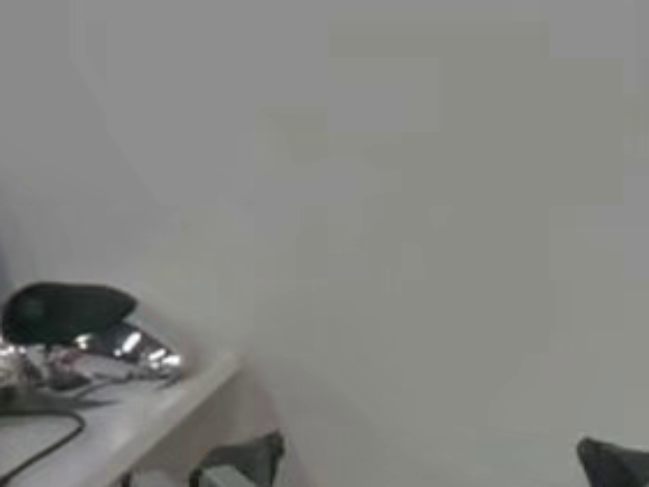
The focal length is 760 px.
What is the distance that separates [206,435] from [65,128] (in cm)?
32.5

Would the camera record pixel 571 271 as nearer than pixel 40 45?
Yes

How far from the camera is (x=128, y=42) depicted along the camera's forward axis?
733 mm

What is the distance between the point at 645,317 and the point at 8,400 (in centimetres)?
57.2

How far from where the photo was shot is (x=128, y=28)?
2.401 ft

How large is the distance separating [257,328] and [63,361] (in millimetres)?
172

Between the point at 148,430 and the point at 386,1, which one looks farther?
the point at 386,1

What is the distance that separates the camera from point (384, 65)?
676 mm

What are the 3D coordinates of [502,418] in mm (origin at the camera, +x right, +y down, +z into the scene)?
(165, 162, 684)

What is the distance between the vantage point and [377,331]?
2.308 feet

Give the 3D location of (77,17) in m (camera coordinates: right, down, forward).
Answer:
(-0.227, -0.210, 0.743)

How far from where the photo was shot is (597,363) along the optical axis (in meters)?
0.657

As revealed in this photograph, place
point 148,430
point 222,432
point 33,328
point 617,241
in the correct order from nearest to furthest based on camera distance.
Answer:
point 148,430 → point 617,241 → point 33,328 → point 222,432

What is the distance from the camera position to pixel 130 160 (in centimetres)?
74.5

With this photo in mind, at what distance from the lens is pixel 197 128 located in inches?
28.55

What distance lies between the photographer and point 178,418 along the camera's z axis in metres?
0.602

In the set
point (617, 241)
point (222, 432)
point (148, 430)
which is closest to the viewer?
point (148, 430)

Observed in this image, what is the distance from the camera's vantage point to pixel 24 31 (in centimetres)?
75.8

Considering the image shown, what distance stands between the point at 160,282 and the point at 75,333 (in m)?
0.096

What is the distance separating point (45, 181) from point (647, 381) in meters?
0.597

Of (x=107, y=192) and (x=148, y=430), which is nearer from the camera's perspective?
(x=148, y=430)

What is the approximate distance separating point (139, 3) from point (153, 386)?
34.8 cm

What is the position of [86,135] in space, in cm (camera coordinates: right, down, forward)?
(-22.3, -10.2, 75.3)
